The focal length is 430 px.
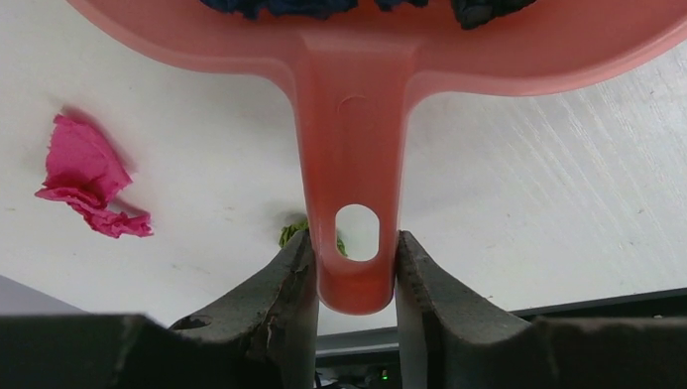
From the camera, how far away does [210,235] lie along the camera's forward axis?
0.244 meters

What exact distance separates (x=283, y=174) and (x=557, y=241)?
0.120 m

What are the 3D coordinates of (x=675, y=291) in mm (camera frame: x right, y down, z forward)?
(156, 45, 193)

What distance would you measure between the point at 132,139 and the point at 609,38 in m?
0.179

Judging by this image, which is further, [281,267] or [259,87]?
[259,87]

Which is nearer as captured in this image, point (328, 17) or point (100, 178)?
point (328, 17)

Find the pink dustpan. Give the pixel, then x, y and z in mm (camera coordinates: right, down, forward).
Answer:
(354, 143), at (3, -13, 107)

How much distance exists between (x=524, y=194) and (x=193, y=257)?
202 mm

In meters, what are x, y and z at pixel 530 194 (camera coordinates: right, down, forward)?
(0.071, 0.000, 0.159)

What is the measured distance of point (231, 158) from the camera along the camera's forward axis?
184 mm

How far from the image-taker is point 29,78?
172 mm

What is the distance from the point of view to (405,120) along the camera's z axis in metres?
0.103

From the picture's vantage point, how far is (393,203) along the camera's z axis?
11.5 cm

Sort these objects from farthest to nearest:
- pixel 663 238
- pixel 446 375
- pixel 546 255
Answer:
pixel 546 255
pixel 663 238
pixel 446 375

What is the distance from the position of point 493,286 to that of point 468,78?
15.4 cm

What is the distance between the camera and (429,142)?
0.493 ft

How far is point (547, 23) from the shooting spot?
0.091 metres

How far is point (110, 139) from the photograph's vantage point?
0.192m
